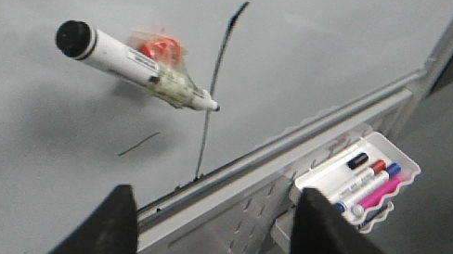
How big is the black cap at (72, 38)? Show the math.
Physical span ≈ 1.4 cm
Edge pixels: (67, 56), (78, 21)
Span in pixels = sqrt((78 - 67)^2 + (56 - 21)^2) = 37 px
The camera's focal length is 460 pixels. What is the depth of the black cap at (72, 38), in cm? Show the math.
Depth = focal length * physical span / span in pixels = 460 * 1.4 / 37 = 17.4 cm
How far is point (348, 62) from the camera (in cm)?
44.2
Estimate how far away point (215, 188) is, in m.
0.44
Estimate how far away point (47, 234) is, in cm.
28.3
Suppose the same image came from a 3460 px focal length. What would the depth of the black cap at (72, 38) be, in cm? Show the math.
Depth = focal length * physical span / span in pixels = 3460 * 1.4 / 37 = 130.9 cm
